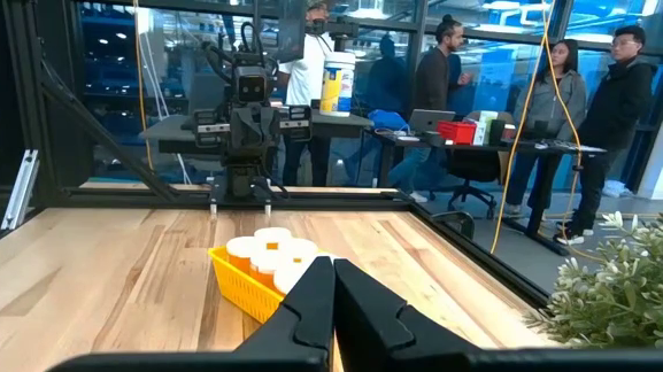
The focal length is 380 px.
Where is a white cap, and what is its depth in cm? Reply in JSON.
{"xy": [243, 245], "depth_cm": 43.4}
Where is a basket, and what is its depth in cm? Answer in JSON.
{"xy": [245, 292], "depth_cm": 40.2}
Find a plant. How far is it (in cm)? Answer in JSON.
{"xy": [602, 314], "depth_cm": 18.9}
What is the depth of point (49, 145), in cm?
66.1
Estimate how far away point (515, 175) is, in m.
3.191
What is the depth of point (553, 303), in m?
0.238
